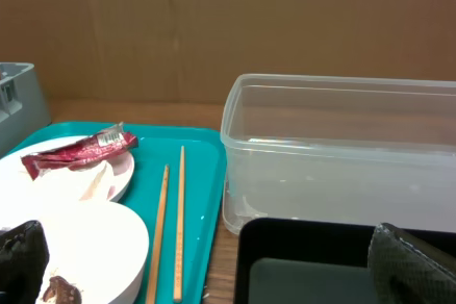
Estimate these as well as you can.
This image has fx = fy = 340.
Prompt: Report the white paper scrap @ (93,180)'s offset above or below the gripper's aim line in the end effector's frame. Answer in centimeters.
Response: Move the gripper 15.6 cm down.

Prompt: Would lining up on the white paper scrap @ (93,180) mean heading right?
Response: No

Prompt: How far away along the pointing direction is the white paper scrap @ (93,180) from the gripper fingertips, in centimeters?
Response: Around 24.7 cm forward.

